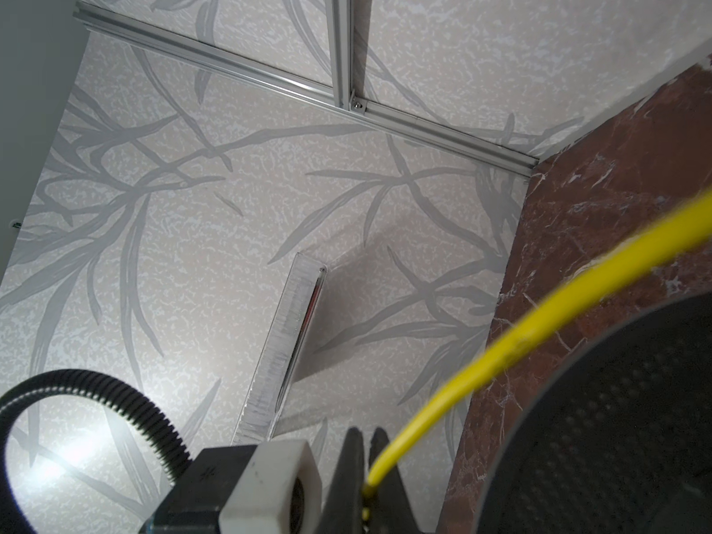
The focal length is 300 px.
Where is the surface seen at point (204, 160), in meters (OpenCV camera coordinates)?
(-0.310, -0.204, 0.626)

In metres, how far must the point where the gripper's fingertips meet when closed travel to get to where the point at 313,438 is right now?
0.586

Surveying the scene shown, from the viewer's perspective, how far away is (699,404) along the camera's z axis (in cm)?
10.0

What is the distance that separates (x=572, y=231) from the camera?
1.319ft

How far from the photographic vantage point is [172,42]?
1.998 feet

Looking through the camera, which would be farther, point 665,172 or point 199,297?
point 199,297

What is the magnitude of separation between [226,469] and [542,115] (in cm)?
59.9

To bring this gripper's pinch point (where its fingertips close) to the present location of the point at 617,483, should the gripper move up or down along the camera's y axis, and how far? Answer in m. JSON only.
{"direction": "down", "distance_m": 0.020}

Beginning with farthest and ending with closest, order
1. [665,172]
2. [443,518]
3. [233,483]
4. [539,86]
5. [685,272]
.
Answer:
[443,518]
[539,86]
[665,172]
[685,272]
[233,483]

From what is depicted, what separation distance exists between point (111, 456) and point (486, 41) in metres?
0.934

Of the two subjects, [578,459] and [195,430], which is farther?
[195,430]

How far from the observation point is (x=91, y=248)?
616 millimetres

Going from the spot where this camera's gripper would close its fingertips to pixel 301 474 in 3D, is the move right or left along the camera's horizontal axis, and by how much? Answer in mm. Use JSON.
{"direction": "left", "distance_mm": 20}

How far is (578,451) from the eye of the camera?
0.102 metres

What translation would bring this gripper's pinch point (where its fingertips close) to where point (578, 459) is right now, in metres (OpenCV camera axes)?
(0.076, 0.011, 0.008)

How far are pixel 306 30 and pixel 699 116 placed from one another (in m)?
0.504

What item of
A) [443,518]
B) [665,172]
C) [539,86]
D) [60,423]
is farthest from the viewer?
[60,423]

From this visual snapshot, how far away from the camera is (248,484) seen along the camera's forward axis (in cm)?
9.7

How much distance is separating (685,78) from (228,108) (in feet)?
2.286

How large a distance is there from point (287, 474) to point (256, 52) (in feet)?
2.215

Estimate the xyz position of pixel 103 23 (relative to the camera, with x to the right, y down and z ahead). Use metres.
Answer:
(-0.500, -0.453, 0.609)

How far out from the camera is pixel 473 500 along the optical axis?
1.464 feet

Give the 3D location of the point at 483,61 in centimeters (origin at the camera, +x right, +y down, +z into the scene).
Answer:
(18.4, -27.7, 43.0)

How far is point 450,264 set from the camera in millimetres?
621

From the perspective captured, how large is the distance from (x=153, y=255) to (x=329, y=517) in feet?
2.264

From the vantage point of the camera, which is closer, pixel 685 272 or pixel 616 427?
pixel 616 427

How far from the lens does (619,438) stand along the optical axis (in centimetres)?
10.1
